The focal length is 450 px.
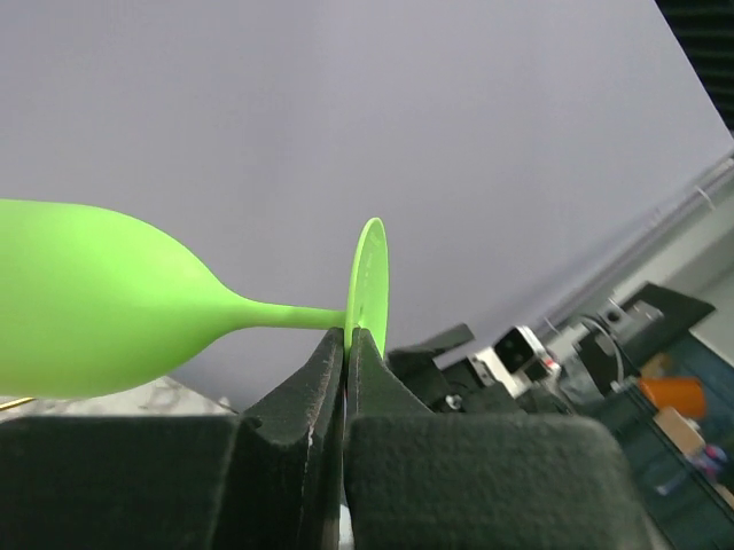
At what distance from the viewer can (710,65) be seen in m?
0.671

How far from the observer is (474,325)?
865mm

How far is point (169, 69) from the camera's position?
0.607 m

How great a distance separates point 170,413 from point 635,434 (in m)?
2.286

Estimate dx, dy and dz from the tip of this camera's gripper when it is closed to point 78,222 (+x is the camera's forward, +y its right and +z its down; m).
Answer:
(0.005, -0.095, -0.039)

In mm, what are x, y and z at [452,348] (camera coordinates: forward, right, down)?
(481, 87, 73)

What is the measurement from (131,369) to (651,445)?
8.428 feet

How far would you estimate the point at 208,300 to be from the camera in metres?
0.162

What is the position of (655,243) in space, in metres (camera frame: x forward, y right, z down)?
(0.782, 0.499, -0.065)

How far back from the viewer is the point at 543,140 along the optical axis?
2.283ft

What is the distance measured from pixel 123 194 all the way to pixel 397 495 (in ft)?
2.535

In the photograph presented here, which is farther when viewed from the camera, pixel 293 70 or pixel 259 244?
pixel 259 244

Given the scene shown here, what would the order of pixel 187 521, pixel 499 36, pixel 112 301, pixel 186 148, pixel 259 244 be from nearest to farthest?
pixel 187 521, pixel 112 301, pixel 499 36, pixel 186 148, pixel 259 244

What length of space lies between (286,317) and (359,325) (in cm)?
2.7

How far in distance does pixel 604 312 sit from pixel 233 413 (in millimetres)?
722

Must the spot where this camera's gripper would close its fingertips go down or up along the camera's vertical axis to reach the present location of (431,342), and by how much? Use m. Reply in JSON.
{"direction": "down", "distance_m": 0.045}

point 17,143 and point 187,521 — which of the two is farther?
point 17,143

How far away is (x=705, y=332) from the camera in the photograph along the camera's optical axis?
2569mm

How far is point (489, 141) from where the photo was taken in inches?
27.10

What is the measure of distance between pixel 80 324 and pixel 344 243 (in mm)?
620

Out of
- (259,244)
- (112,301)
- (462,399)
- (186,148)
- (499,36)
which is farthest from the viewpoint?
(259,244)

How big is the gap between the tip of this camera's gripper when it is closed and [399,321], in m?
0.701

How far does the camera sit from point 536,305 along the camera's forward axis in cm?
85.6

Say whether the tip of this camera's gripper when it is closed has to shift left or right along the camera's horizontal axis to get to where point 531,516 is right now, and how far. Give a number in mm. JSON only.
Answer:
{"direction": "right", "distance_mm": 17}

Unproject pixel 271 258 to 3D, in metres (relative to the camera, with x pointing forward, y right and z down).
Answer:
(0.758, -0.168, -0.037)

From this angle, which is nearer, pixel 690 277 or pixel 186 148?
pixel 186 148

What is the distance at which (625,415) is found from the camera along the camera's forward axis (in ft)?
7.586
